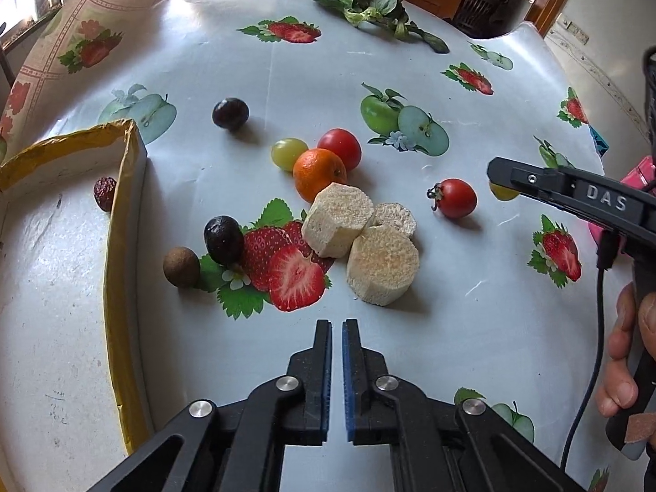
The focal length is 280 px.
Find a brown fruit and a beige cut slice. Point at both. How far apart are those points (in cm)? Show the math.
Brown fruit: pixel (181, 267), depth ≈ 13.3 cm
Beige cut slice: pixel (382, 266), depth ≈ 14.9 cm
Difference in the image plane ≈ 10.7 cm
Depth difference = 14.9 - 13.3 = 1.6 cm
Straight-line distance = √(difference in the image plane² + depth difference²) = √(10.7² + 1.6²) = 10.8 cm
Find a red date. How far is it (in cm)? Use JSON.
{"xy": [104, 193], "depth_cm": 13.7}
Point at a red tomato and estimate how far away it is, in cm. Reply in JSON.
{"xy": [341, 149], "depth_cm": 18.3}
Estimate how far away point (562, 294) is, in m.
0.19
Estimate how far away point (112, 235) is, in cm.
10.8
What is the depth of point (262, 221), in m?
0.17
